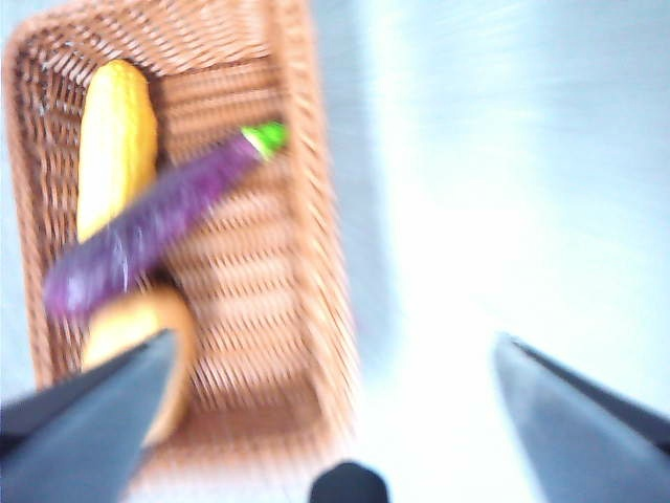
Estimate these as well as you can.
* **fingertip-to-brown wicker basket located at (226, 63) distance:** 9.6 in.
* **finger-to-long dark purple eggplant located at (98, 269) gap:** 6.8 in.
